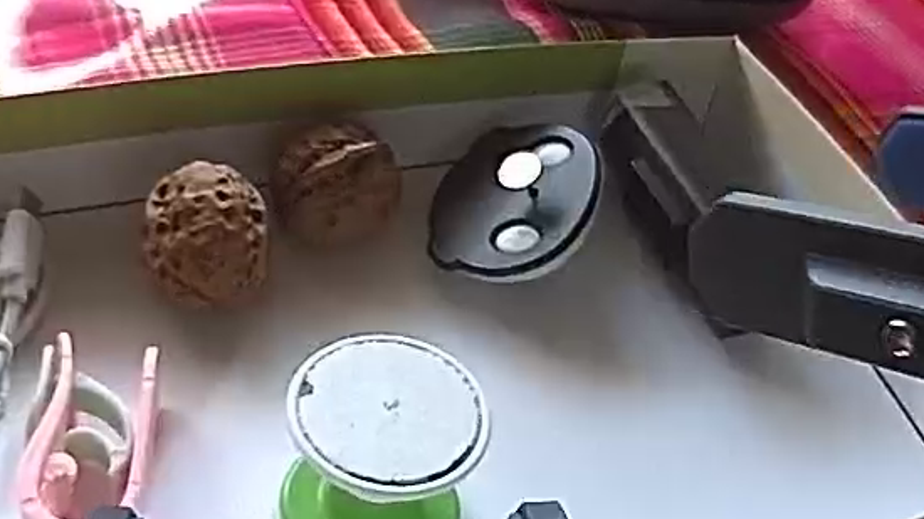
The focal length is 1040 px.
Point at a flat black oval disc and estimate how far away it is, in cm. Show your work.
Location: (518, 204)
Edges: (435, 204), (595, 204)
Span in the image = 595 − 435 = 160 px
Real span ≈ 3.8 cm
Depth = focal length × real span / span in the image = 1040 × 3.8 / 160 = 24.7 cm
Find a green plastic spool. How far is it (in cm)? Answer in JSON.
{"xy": [383, 456], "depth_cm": 16.1}
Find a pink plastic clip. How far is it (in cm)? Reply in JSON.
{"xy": [81, 447], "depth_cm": 18.0}
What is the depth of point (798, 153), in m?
0.244
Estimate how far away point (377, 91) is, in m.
0.242
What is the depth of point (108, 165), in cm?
23.4
